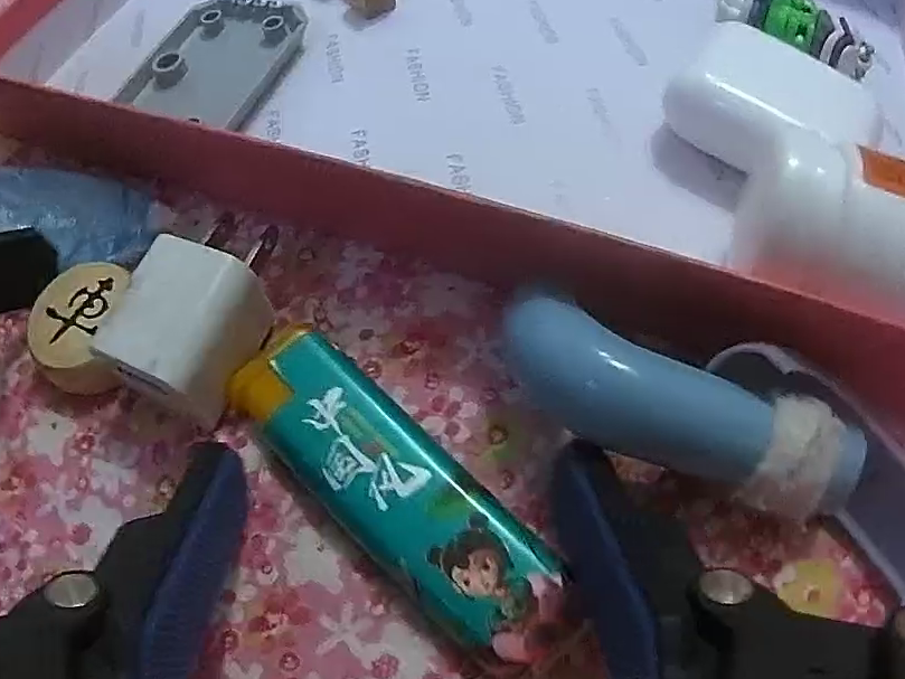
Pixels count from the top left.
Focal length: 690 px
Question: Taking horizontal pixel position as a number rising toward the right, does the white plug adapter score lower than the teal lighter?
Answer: yes

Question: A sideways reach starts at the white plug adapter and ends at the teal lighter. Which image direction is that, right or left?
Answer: right

